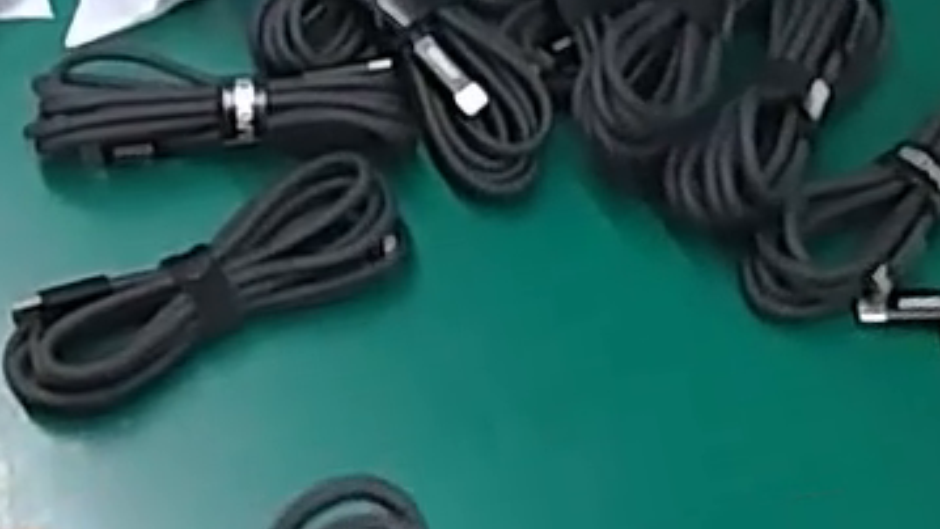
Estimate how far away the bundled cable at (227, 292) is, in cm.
39.9
